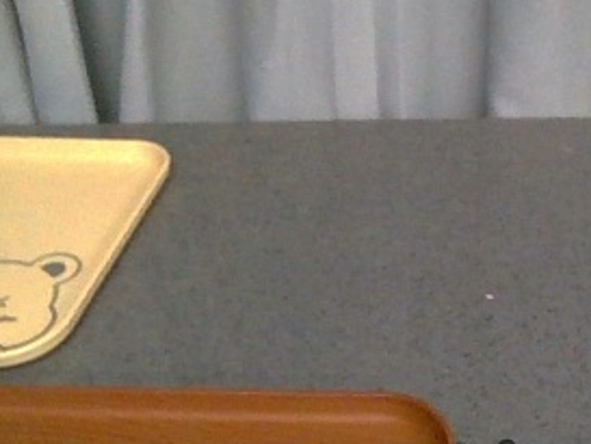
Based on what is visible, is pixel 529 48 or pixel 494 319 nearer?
pixel 494 319

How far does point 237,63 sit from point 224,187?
113 mm

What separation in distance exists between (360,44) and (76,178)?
21.9 centimetres

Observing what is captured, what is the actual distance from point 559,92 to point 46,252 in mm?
366

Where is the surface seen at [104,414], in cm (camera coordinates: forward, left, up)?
(42.3, 9.0, -9.2)

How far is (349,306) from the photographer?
1.561ft

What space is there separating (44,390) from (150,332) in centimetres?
6.6

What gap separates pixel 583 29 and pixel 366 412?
330 millimetres

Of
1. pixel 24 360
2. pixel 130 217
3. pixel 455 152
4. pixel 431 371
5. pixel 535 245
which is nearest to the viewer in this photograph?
pixel 431 371

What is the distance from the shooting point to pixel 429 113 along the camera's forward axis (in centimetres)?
66.8

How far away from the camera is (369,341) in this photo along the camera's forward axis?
0.449 meters

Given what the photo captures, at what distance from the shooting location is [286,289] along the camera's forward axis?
49.5 cm

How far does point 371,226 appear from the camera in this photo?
1.783 feet

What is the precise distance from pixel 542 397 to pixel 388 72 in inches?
12.52

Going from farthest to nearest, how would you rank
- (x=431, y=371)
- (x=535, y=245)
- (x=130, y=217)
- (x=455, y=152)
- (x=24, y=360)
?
(x=455, y=152) → (x=130, y=217) → (x=535, y=245) → (x=24, y=360) → (x=431, y=371)

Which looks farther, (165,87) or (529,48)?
(165,87)

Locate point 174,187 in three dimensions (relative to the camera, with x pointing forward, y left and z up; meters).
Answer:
(0.603, 0.080, 0.023)

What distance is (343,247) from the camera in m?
0.525

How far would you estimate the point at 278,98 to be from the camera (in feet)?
2.160

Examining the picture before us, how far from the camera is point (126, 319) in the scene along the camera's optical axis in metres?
0.486

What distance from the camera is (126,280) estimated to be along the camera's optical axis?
20.32 inches

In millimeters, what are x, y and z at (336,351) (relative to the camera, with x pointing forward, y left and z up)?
(445, -21, -67)

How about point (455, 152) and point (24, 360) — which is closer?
point (24, 360)
